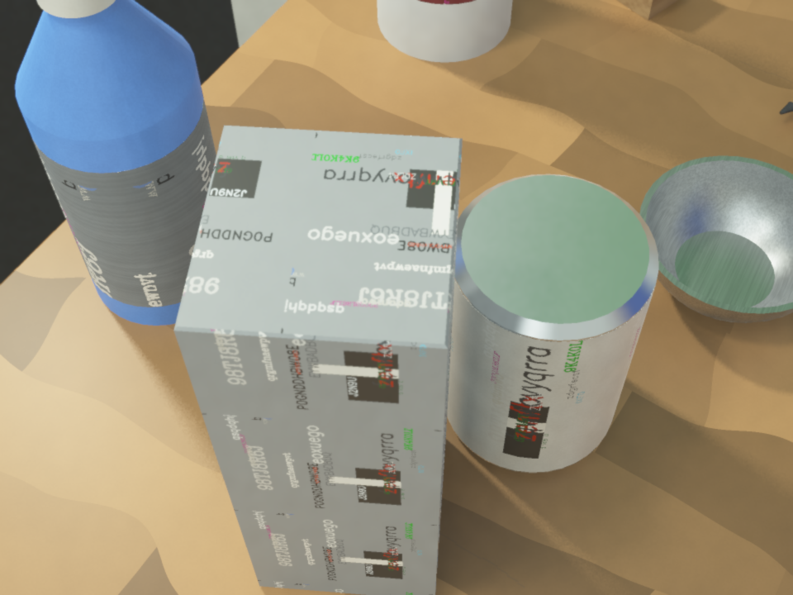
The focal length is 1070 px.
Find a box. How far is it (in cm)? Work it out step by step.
Location: (328, 349)
Edges: (182, 353), (448, 368)
Apparent span = √((448 - 182)² + (368 - 353)²) = 266 px
True span ≈ 6.9 cm
Distance = focal length × true span / apparent span = 1070 × 6.9 / 266 = 27.8 cm
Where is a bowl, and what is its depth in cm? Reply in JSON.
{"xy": [724, 236], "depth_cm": 51.2}
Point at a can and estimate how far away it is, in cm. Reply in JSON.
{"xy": [545, 318], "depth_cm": 35.9}
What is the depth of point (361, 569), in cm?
39.6
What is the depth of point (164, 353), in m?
0.48
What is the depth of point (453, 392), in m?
0.43
